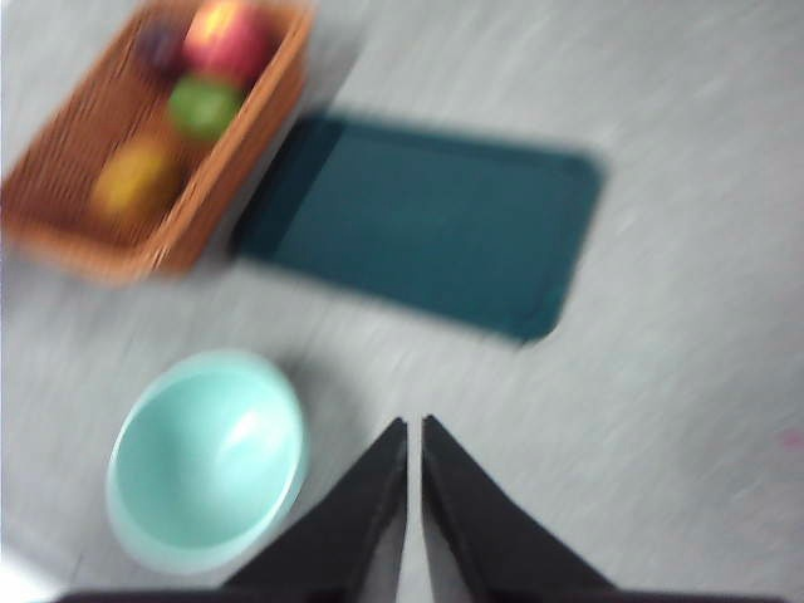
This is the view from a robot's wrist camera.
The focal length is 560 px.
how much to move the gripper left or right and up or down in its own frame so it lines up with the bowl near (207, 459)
You'd move 14.0 cm left and 17.1 cm down.
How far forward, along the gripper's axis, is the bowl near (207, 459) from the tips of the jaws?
I'd say 22.0 cm.
